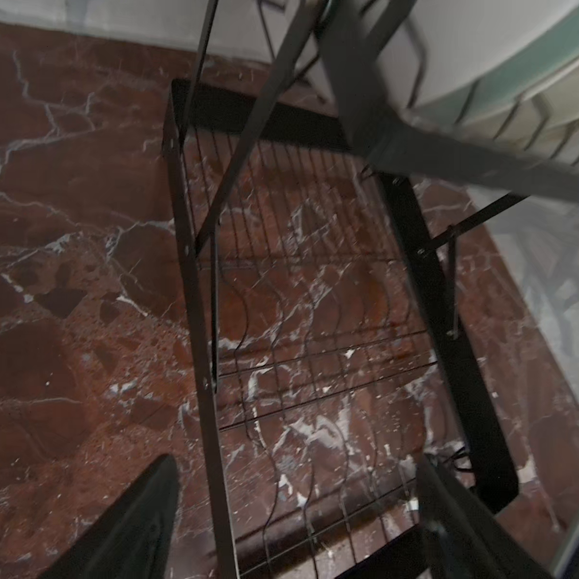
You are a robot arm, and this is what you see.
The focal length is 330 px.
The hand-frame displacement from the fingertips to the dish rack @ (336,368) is 44 millimeters right, 139 millimeters down and 211 millimeters forward.
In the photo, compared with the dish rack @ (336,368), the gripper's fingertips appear lower.
